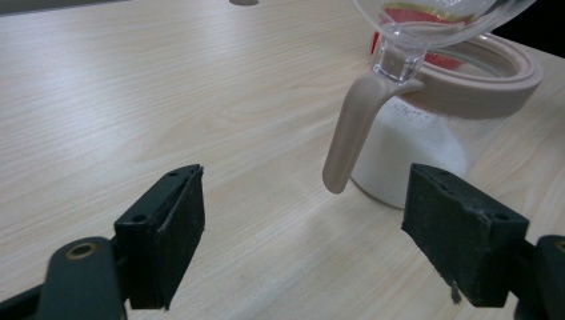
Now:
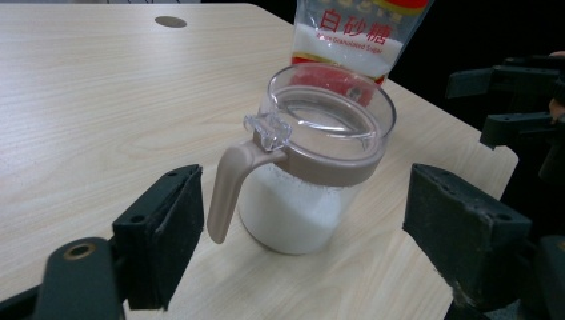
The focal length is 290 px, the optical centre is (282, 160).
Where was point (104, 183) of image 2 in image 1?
[211, 144]
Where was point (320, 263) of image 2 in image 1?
hidden
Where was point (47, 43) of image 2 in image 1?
[143, 30]
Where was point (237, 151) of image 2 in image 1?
[370, 81]
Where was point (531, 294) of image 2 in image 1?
on the gripper
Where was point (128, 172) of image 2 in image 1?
[231, 134]
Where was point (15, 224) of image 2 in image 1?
[144, 180]
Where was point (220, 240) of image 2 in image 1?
[340, 189]
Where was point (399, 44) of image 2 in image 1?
out of view
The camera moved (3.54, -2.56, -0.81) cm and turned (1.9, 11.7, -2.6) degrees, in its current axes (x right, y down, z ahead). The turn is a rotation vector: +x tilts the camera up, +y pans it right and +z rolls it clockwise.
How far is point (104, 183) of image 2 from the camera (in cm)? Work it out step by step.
Same point in image 1: (211, 144)
Lens distortion: small
Corrected for the turn = (211, 144) rotated by (-1.9, -11.7, 2.6) degrees = (145, 148)
Shift in x = 145 - 104 = 41 px
Pixels from centre = 145 - 282 = -137 px
Depth = (focal length * move right - pixels from centre * move ahead) / shift = (290 * 3.54 - (-137) * (-0.81)) / 41 = (1026.6 - 110.97) / 41 = 915.63 / 41 = 22.3 cm
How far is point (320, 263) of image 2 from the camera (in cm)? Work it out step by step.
Same point in image 1: hidden, so can't triangulate
Depth by eye ~ 21.0 cm
